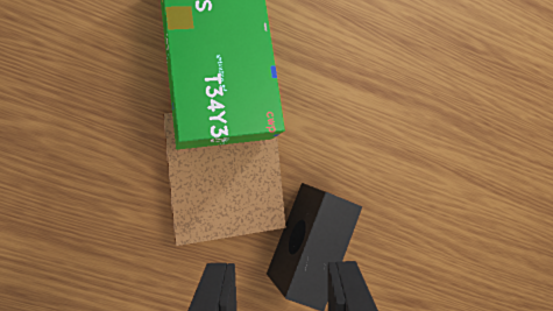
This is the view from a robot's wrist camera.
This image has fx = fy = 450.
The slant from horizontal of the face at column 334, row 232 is 0°.
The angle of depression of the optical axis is 73°.
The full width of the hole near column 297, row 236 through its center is 2cm.
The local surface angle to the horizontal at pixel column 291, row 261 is 90°.
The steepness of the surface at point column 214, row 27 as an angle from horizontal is 11°.
